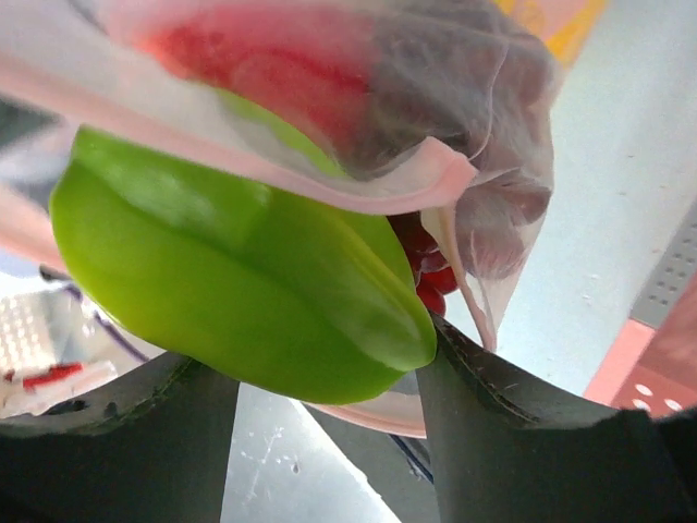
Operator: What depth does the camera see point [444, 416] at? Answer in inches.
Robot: 4.2 inches
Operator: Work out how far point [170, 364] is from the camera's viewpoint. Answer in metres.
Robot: 0.094 metres
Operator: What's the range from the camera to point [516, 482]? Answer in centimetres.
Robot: 6.7 centimetres
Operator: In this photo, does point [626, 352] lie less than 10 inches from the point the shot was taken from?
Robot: yes
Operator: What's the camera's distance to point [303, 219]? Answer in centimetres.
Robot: 8.7 centimetres
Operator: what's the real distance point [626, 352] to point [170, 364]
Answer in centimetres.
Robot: 18.8 centimetres
